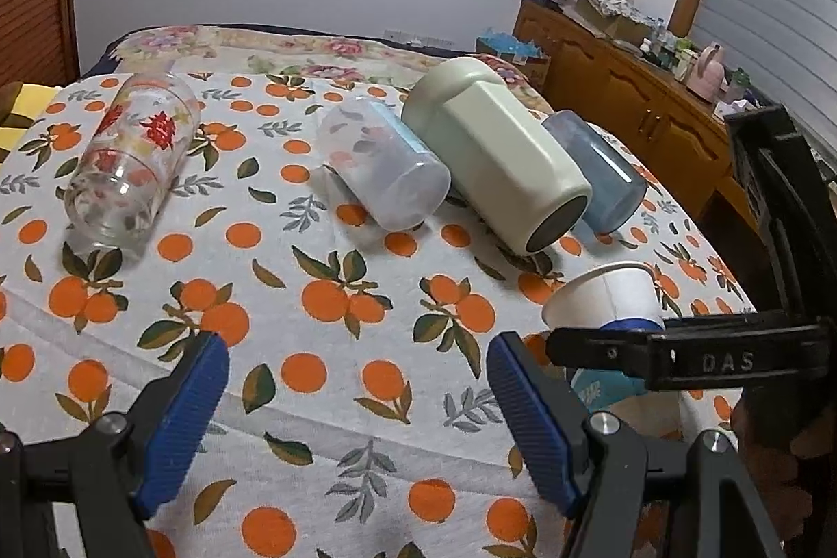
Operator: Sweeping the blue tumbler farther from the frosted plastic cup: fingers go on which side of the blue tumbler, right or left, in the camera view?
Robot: left
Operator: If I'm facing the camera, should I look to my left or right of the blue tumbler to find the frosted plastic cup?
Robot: right
